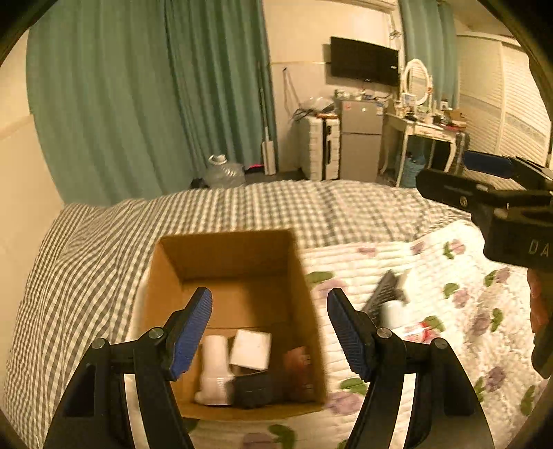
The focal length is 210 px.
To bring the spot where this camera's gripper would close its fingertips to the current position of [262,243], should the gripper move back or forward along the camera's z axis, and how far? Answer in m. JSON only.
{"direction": "forward", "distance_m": 0.161}

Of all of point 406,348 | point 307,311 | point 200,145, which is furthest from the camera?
point 200,145

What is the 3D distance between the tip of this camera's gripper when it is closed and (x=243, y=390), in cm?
15.4

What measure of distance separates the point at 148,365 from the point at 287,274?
0.291 meters

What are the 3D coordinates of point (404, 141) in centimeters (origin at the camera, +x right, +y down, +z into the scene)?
(126.0, -88.0, 152.3)

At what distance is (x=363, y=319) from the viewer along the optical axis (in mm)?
82

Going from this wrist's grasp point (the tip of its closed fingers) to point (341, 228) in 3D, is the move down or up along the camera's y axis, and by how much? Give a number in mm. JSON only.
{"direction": "up", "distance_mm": 49}

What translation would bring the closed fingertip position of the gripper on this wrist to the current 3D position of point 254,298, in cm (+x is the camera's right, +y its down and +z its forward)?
(-2.0, 6.3, 19.5)

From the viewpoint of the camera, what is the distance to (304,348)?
0.748ft

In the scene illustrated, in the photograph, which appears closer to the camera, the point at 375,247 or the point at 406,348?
the point at 406,348

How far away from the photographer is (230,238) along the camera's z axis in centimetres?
28.3

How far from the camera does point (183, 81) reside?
5.127ft

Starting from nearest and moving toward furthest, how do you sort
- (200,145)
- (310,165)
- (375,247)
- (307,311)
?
(307,311)
(375,247)
(310,165)
(200,145)

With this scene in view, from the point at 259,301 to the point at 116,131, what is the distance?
1284 millimetres

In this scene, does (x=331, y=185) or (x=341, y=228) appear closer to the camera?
(x=341, y=228)

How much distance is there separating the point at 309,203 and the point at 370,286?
228 millimetres

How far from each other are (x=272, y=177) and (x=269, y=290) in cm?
200.8

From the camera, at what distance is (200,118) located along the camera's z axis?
6.155 ft

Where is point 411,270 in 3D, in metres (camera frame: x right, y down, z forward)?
(0.266, 0.063, 0.327)

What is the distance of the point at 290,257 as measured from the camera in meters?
0.292

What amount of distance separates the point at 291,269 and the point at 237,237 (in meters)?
0.090

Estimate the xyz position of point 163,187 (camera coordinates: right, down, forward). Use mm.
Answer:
(-833, -393, 1518)

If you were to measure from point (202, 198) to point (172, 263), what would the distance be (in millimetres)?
254

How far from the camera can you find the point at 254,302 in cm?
32.1

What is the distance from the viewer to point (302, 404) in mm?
173

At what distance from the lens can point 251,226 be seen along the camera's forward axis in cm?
43.3

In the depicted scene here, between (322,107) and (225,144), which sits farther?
(225,144)
